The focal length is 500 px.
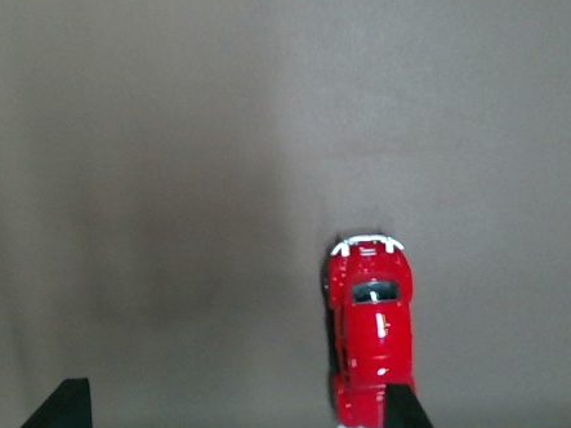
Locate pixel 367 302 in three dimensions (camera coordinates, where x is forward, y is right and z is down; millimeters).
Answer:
(255, 42, 45)

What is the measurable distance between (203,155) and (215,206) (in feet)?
0.095

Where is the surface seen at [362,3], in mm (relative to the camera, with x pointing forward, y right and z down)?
(258, 40, -109)

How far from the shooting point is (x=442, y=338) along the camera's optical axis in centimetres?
28.9

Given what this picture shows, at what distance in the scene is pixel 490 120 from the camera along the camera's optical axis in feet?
0.882

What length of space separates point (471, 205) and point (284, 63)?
12.8 centimetres

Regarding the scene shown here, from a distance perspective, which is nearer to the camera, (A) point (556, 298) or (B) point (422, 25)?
(B) point (422, 25)

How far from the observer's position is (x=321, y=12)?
10.19 inches

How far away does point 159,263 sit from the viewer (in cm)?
28.0

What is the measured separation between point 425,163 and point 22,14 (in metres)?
0.229

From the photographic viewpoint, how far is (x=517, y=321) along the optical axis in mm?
288

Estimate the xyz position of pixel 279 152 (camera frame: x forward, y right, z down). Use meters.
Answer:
(0.271, -0.004, -0.033)

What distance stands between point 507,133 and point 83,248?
24.2cm

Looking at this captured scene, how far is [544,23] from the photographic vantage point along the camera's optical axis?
26.1cm

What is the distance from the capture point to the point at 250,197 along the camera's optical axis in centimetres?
27.5

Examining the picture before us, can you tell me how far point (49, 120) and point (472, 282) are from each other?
9.87 inches

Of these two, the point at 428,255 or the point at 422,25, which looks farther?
the point at 428,255

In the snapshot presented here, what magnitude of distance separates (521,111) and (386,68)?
0.076 meters

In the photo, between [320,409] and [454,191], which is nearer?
[454,191]

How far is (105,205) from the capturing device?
10.81 inches

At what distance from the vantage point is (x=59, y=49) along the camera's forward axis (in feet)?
0.855
